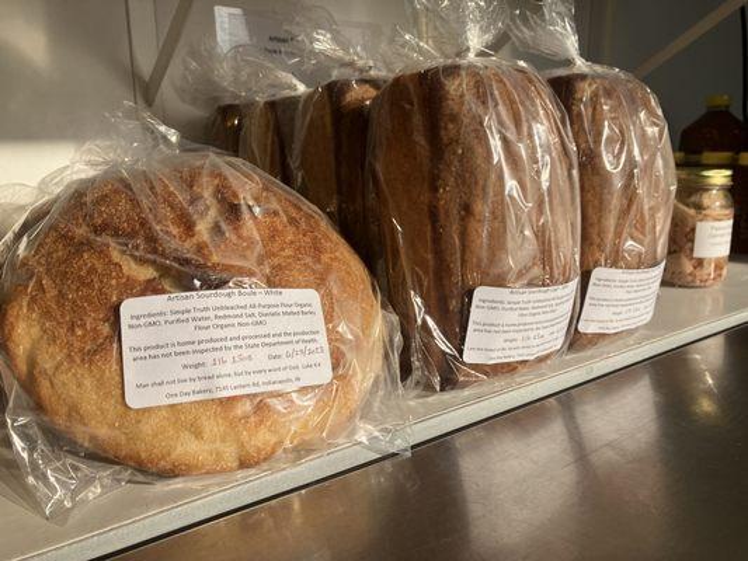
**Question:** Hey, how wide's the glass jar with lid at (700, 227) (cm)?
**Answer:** About 6.5 centimeters.

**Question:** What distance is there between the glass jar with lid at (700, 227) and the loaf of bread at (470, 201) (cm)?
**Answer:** About 39.9 centimeters.

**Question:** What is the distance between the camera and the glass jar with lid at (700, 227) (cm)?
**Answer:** About 102.2 centimeters.

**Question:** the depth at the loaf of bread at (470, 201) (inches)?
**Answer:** About 28.7 inches.

